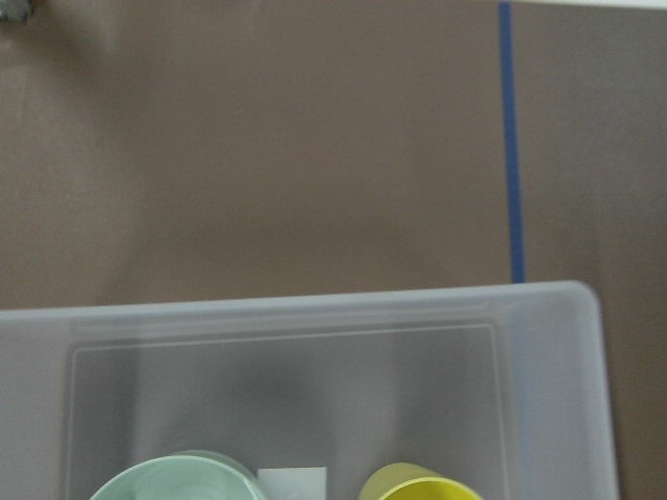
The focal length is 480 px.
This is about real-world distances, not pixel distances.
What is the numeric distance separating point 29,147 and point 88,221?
72 millimetres

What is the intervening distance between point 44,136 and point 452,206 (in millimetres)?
303

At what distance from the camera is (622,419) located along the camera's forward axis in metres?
0.340

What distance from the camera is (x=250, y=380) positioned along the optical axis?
326 millimetres

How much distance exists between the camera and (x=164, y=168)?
1.157 ft

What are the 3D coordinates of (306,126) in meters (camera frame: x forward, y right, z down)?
(0.366, -0.020, -0.096)

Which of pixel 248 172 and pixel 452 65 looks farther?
pixel 452 65

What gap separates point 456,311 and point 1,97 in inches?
14.48

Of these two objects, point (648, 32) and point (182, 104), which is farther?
point (648, 32)

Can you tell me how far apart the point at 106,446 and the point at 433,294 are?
232mm

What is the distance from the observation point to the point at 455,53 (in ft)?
1.269

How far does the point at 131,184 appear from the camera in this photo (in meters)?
0.349

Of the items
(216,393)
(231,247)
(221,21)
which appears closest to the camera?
(216,393)

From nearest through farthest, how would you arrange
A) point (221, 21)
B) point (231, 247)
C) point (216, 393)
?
1. point (216, 393)
2. point (231, 247)
3. point (221, 21)

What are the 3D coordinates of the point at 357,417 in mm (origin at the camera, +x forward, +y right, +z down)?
(327, 16, 111)

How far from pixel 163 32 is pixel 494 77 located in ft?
0.858

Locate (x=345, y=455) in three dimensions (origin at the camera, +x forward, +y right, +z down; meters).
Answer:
(0.321, 0.008, 0.135)

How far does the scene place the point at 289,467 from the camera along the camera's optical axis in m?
0.318

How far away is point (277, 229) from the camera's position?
349mm

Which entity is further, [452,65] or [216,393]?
[452,65]

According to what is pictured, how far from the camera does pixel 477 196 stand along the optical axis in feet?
1.197

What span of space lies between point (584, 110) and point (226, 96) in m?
0.281

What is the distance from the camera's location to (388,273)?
348 mm
